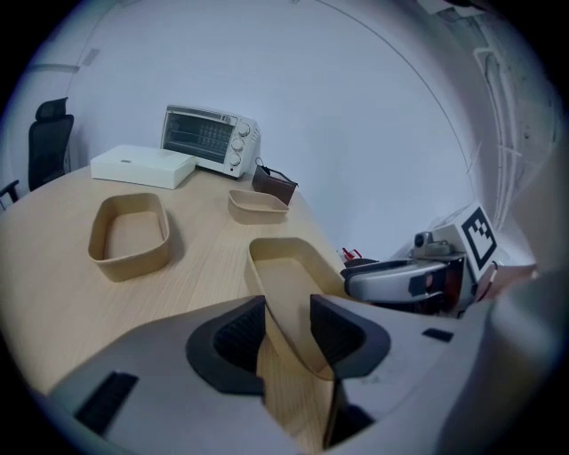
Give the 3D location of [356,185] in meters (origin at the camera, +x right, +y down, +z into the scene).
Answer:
(0.520, -0.314, 0.891)

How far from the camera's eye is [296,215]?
51.5 centimetres

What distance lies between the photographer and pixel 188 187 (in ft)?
1.177

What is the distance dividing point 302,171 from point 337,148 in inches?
10.65

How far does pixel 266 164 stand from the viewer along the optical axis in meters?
0.774

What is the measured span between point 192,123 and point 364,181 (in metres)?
1.088

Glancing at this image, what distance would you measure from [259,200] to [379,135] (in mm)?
965

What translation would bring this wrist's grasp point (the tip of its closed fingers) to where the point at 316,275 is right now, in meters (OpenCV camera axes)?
(0.031, 0.009, 0.057)

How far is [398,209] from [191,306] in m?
1.502

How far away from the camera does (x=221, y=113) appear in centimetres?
39.4

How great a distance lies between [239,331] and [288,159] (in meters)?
0.858

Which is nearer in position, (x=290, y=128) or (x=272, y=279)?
(x=272, y=279)

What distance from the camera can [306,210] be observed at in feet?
2.040

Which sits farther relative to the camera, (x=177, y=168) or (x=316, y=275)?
(x=177, y=168)

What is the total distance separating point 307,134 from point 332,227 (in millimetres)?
698

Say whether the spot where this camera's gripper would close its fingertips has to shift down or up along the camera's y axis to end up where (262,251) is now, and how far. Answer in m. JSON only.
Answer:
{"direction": "up", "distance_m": 0.024}

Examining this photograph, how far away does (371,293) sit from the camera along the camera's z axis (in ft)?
0.377

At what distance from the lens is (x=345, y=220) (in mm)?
1032

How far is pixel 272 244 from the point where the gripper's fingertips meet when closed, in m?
0.070

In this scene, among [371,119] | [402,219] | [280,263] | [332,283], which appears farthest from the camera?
[402,219]

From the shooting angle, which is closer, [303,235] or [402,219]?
[303,235]

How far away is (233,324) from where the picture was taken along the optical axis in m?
0.056

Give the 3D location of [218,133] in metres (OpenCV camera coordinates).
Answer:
(-0.278, -0.388, 0.449)

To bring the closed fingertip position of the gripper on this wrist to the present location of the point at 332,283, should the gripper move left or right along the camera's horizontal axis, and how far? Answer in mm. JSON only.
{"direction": "right", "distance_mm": 48}

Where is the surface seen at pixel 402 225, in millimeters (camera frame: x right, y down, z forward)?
(1198, -28, 1128)

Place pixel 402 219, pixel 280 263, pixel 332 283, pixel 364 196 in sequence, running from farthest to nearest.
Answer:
pixel 402 219, pixel 364 196, pixel 280 263, pixel 332 283

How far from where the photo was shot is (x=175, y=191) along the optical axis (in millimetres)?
311
